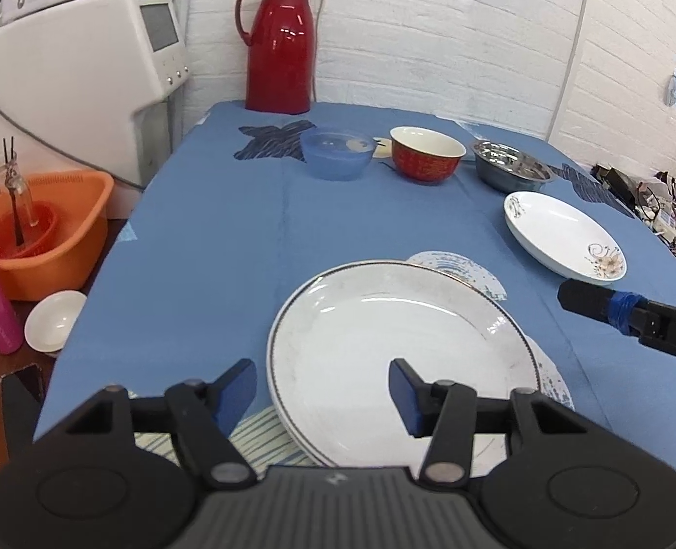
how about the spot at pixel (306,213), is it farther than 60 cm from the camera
No.
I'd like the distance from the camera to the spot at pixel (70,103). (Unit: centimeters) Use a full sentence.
The camera sees the spot at pixel (70,103) at a depth of 47.0 cm.
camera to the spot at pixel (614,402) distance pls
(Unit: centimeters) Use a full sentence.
In this image, the depth of the spot at pixel (614,402) is roughly 23.4 cm.
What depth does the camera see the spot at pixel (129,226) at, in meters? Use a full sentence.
The spot at pixel (129,226) sits 0.339 m from the camera.
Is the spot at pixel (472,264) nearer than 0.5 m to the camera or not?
Yes.
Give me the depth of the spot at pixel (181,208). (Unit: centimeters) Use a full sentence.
The spot at pixel (181,208) sits 37.2 cm from the camera.
